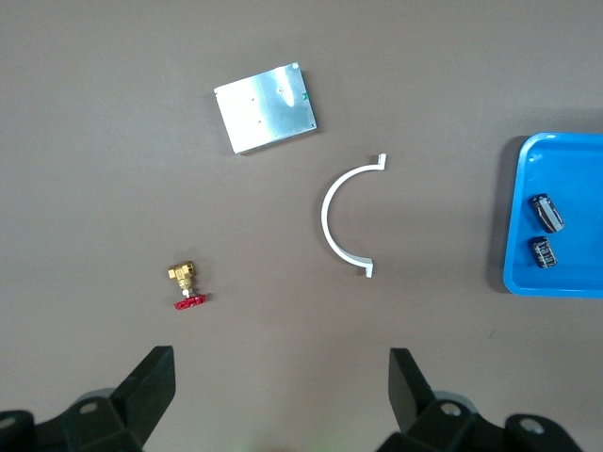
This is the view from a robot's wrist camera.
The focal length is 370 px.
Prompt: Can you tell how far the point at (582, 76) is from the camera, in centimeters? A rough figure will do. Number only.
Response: 57

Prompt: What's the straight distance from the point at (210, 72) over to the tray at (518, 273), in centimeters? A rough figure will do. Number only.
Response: 61

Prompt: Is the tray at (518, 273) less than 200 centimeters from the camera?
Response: yes

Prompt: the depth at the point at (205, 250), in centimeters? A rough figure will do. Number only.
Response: 61

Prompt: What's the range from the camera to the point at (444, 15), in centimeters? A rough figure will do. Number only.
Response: 56

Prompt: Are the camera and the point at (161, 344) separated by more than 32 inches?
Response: no

